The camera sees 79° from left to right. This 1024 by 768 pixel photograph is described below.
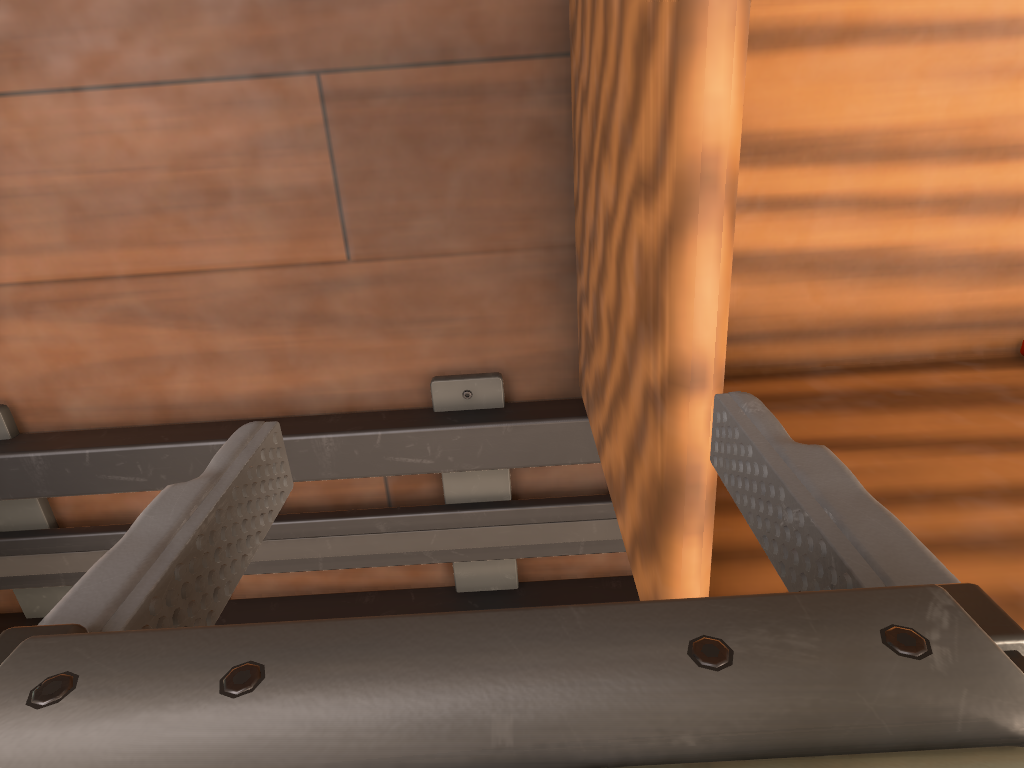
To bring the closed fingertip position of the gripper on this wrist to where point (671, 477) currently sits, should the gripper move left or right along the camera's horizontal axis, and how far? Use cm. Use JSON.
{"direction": "right", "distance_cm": 5.9}

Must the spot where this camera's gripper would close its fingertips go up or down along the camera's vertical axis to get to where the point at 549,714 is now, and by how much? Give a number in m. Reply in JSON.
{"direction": "down", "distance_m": 0.018}

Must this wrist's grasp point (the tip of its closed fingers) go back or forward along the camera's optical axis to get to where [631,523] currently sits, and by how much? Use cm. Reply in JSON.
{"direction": "forward", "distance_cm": 13.8}

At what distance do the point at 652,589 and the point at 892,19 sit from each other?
40.6cm

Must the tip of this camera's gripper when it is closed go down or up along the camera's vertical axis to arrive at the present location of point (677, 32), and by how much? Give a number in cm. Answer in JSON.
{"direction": "up", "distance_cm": 11.0}

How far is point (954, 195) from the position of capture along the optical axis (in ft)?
1.492

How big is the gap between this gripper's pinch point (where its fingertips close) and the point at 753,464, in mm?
63

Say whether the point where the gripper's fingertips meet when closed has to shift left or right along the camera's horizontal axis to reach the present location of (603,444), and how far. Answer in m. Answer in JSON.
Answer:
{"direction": "right", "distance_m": 0.060}

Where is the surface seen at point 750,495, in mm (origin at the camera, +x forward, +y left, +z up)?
(137, -52, -24)

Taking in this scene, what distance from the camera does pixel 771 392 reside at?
18.53 inches

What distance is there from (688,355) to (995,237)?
421 mm

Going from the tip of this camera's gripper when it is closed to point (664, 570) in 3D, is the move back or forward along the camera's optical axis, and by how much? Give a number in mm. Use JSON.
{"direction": "forward", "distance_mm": 72}

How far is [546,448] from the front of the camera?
0.504 meters

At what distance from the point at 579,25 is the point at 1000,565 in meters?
0.356

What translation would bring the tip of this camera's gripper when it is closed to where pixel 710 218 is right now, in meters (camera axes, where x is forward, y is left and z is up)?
(0.016, -0.061, 0.062)

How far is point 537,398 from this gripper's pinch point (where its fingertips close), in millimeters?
368

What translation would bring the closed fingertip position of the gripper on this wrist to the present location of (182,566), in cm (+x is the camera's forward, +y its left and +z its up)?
(-5.3, 5.5, -1.7)

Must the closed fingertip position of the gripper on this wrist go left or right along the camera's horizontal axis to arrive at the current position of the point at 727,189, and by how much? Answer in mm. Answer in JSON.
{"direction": "right", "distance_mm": 65}

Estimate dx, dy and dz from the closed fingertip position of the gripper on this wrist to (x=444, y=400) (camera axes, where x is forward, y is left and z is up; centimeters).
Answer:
(35.3, 5.2, 0.1)

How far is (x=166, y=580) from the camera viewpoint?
0.106 meters
